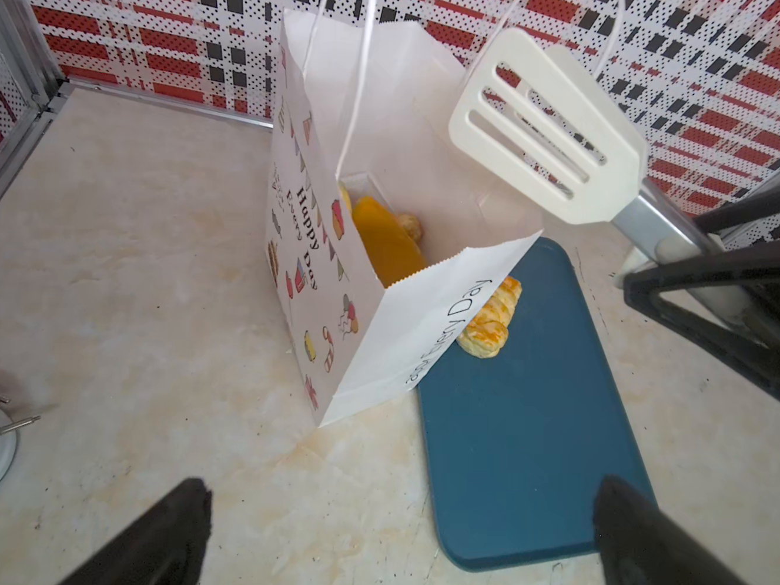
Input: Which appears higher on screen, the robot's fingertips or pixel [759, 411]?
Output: pixel [759, 411]
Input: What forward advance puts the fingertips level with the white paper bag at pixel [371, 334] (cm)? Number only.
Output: 13.2
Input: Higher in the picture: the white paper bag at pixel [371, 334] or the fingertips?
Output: the white paper bag at pixel [371, 334]
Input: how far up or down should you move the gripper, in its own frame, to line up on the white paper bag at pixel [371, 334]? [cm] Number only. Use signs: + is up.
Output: -4.5
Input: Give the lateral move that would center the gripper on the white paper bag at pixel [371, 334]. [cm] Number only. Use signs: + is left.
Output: 1.5
